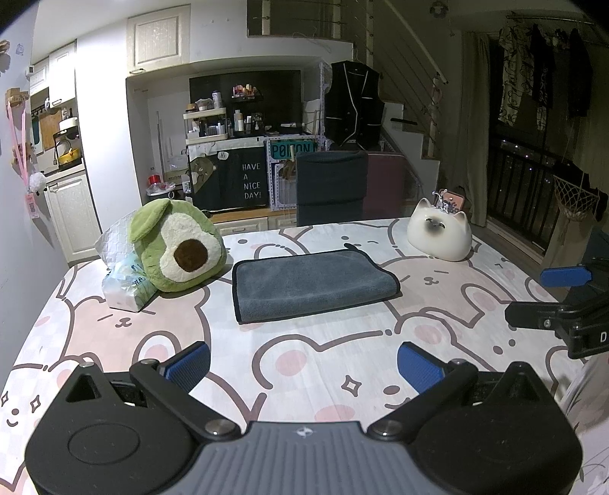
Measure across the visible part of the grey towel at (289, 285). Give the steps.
Real size ≈ 30.0 cm
Endpoints: (233, 294), (384, 270)
Size in the image = √((384 - 233)² + (294 - 270)²) = 153 px
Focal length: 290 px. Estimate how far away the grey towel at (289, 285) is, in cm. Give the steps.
Distance from the camera = focal length · real size / size in the image = 290 · 30.0 / 153 = 56.9 cm
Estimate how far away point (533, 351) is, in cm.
37.8
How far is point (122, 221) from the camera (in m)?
0.484
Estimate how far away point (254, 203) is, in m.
2.270
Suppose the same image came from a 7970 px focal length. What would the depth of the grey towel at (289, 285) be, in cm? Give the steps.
Distance from the camera = focal length · real size / size in the image = 7970 · 30.0 / 153 = 1562.7 cm
